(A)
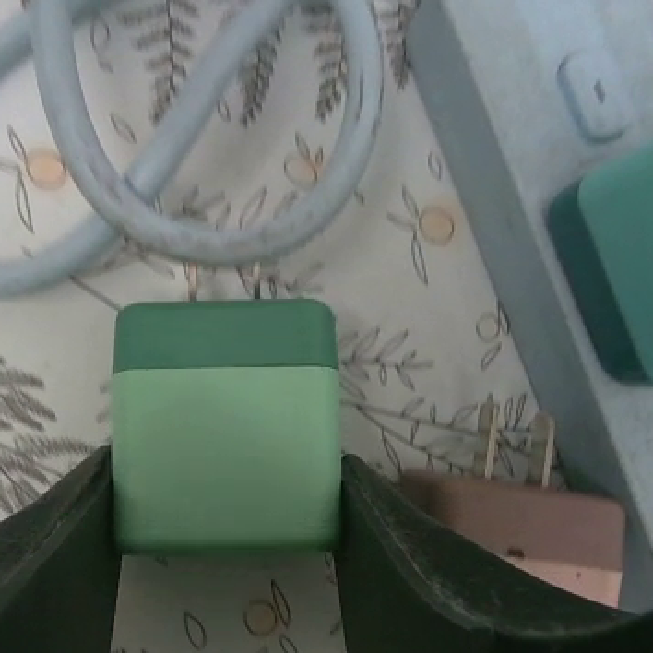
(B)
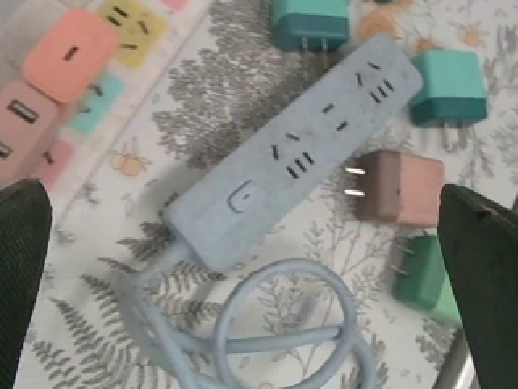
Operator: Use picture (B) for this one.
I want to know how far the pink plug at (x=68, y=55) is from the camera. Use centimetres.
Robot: 28
